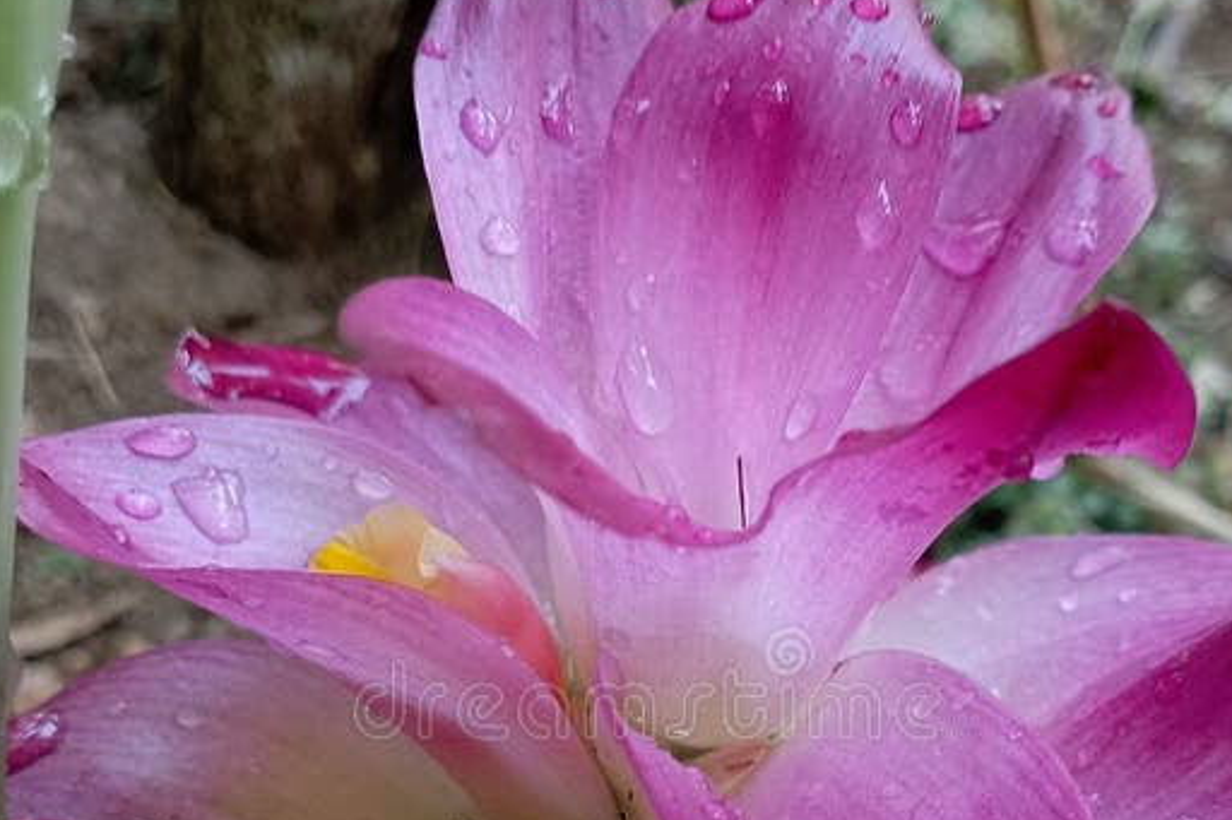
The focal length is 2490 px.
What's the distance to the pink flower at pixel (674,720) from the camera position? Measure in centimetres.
17.7 cm

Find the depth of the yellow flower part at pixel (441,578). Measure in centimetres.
17.8 cm

